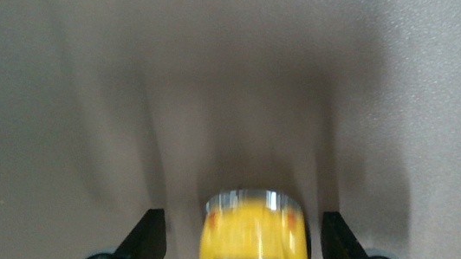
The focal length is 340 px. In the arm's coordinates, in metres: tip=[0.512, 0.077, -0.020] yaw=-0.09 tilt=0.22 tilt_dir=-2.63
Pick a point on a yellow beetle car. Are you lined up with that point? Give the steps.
Yellow beetle car: at (256, 241)
Where the gripper would land: (244, 220)
Offset right in the image: about 0.014 m
Offset up in the image: about 0.015 m (measured in the arm's xy plane; from this camera angle, the point appears below the landing spot)
Image right, in the arm's axes = (cos(yaw), sin(yaw)) = (cos(-0.09), sin(-0.09)) = (0.996, -0.090)
Image up, in the arm's axes = (-sin(yaw), cos(yaw)) = (0.090, 0.996)
Move = offset right * image right + offset up * image up = 0.014 * (0.996, -0.090) + 0.015 * (0.090, 0.996) = (0.015, 0.014) m
Goal = tip + move = (0.512, 0.077) + (0.015, 0.014) = (0.527, 0.091) m
Length of the move = sqrt(0.015^2 + 0.014^2) = 0.021 m
Lined up (within 0.02 m)? 0.021 >= 0.02, so no
